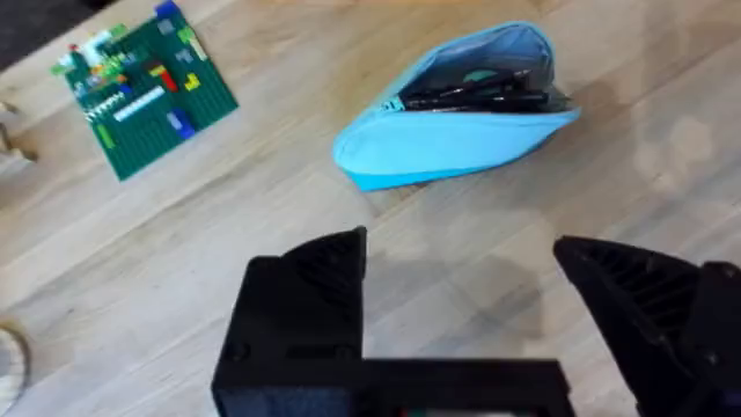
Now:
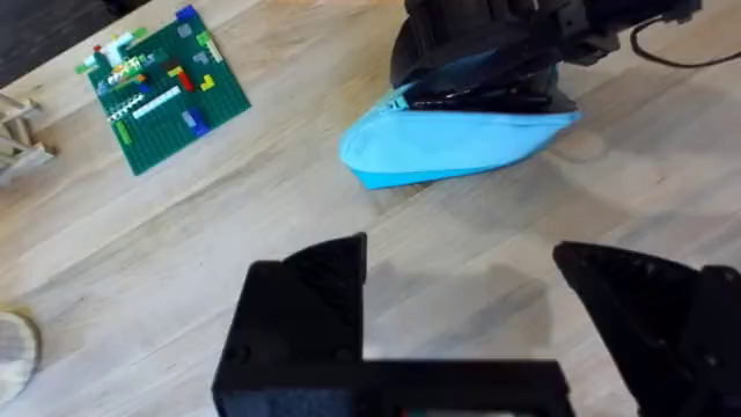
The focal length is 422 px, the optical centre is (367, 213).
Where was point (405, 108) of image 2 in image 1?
[401, 108]
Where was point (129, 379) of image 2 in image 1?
[123, 391]
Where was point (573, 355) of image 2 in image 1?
[574, 353]
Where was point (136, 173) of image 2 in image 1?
[121, 178]
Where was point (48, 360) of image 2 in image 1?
[37, 375]
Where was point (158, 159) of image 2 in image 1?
[143, 163]
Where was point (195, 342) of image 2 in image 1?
[190, 351]
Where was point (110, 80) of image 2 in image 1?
[89, 81]
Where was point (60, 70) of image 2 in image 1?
[35, 70]
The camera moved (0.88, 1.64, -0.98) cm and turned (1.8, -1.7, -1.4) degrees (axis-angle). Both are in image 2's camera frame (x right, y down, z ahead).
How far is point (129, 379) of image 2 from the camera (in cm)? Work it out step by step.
In image 1: (123, 391)
Lens distortion: small
Without the rotation = (123, 391) rotated by (-1.8, 1.7, 1.4) degrees = (132, 398)
Parallax in y = 398 - 379 = 19 px
Pixels from centre = 398 - 213 = 185 px
Depth = (focal length * move down - pixels from centre * move ahead) / parallax = (422 * 1.64 - 185 * (-0.98)) / 19 = (692.08 - (-181.3)) / 19 = 873.38 / 19 = 46.0 cm
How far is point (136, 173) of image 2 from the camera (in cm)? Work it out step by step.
In image 1: (121, 178)
Lens distortion: small
Without the rotation = (121, 178) rotated by (-1.8, 1.7, 1.4) degrees = (139, 186)
Parallax in y = 186 - 173 = 13 px
Pixels from centre = 186 - 213 = -27 px
Depth = (focal length * move down - pixels from centre * move ahead) / parallax = (422 * 1.64 - (-27) * (-0.98)) / 13 = (692.08 - 26.46) / 13 = 665.62 / 13 = 51.2 cm
